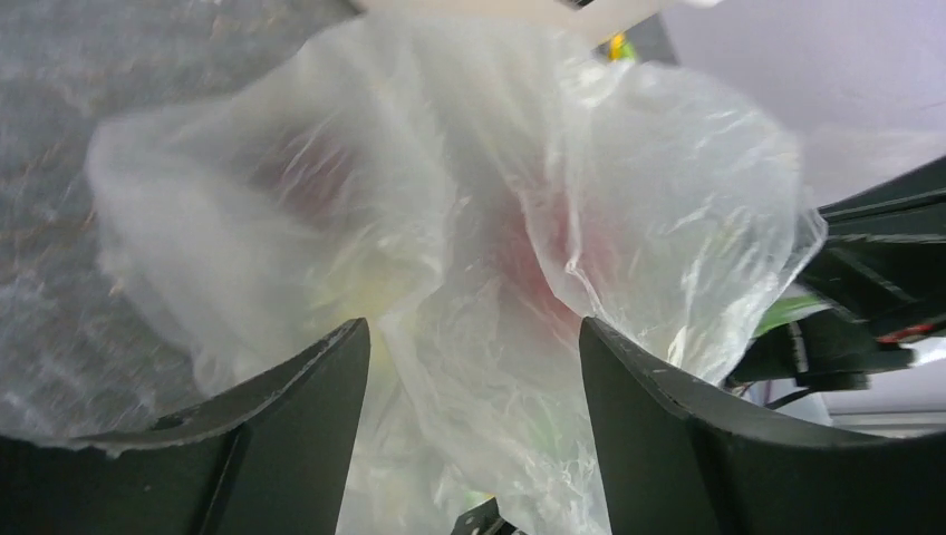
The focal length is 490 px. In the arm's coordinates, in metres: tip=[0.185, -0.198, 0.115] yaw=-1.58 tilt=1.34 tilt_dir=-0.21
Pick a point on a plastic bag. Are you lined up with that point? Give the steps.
Plastic bag: at (461, 184)
Spot straight below the gripper: (326, 374)
Offset right in the image ~ 0.010 m
Offset up in the image ~ 0.065 m
Image right, in the arm's axes = (cos(yaw), sin(yaw)) = (cos(-1.58), sin(-1.58)) = (-0.009, -1.000)
Image up, in the arm's axes = (-sin(yaw), cos(yaw)) = (1.000, -0.009)
Move = offset right * image right + offset up * image up = 0.010 * (-0.009, -1.000) + 0.065 * (1.000, -0.009) = (0.065, -0.011) m
Target = tip + move = (0.185, -0.198) + (0.065, -0.011) = (0.250, -0.209) m
Distance to move = sqrt(0.065**2 + (-0.011)**2) = 0.066 m
Lined up (within 0.02 m)? 0.066 >= 0.02, so no
